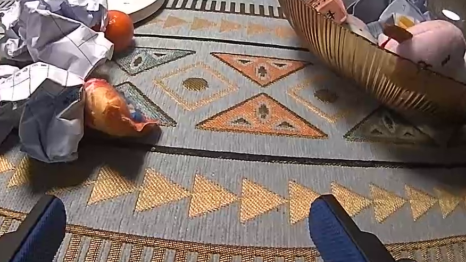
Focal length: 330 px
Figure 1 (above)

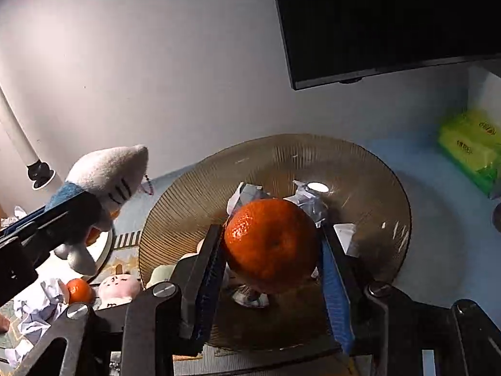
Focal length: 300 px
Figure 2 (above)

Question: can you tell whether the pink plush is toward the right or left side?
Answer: left

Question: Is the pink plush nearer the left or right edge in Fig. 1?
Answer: right

